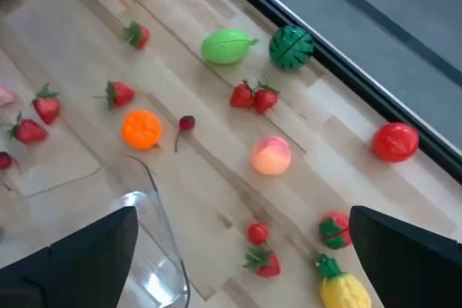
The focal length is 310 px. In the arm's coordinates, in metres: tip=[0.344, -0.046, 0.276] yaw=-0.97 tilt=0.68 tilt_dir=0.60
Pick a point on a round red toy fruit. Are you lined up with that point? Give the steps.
Round red toy fruit: pixel (396, 136)
Spot straight below the gripper: (231, 255)
Error right in the image ~ 0.217 m
Error up in the image ~ 0.151 m
Image right, in the arm's axes = (cos(yaw), sin(yaw)) = (cos(-0.97), sin(-0.97)) = (0.565, -0.825)
Image up, in the arm's axes = (-sin(yaw), cos(yaw)) = (0.825, 0.565)
Move = error right * image right + error up * image up = 0.217 * (0.565, -0.825) + 0.151 * (0.825, 0.565) = (0.247, -0.094) m
New position = tip + move = (0.344, -0.046) + (0.247, -0.094) = (0.591, -0.140) m
Length of the move = sqrt(0.247**2 + (-0.094)**2) = 0.264 m
Lined up (within 0.02 m)? 0.264 >= 0.02, so no
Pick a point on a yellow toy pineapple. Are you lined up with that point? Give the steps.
Yellow toy pineapple: pixel (344, 295)
Spot straight below the gripper: (231, 255)
Error right in the image ~ 0.122 m
Error up in the image ~ -0.043 m
Image right, in the arm's axes = (cos(yaw), sin(yaw)) = (cos(-0.97), sin(-0.97)) = (0.565, -0.825)
Image up, in the arm's axes = (-sin(yaw), cos(yaw)) = (0.825, 0.565)
Move = error right * image right + error up * image up = 0.122 * (0.565, -0.825) + (-0.043) * (0.825, 0.565) = (0.033, -0.125) m
New position = tip + move = (0.344, -0.046) + (0.033, -0.125) = (0.377, -0.171) m
Length of the move = sqrt(0.033**2 + (-0.125)**2) = 0.129 m
Lined up (within 0.02 m)? 0.129 >= 0.02, so no
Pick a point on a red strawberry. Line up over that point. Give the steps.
Red strawberry: pixel (136, 33)
Spot straight below the gripper: (231, 255)
Error right in the image ~ -0.139 m
Error up in the image ~ 0.311 m
Image right, in the arm's axes = (cos(yaw), sin(yaw)) = (cos(-0.97), sin(-0.97)) = (0.565, -0.825)
Image up, in the arm's axes = (-sin(yaw), cos(yaw)) = (0.825, 0.565)
Move = error right * image right + error up * image up = -0.139 * (0.565, -0.825) + 0.311 * (0.825, 0.565) = (0.178, 0.290) m
New position = tip + move = (0.344, -0.046) + (0.178, 0.290) = (0.522, 0.244) m
Length of the move = sqrt(0.178**2 + 0.290**2) = 0.340 m
Lined up before moving (within 0.02 m)? 0.340 >= 0.02, so no
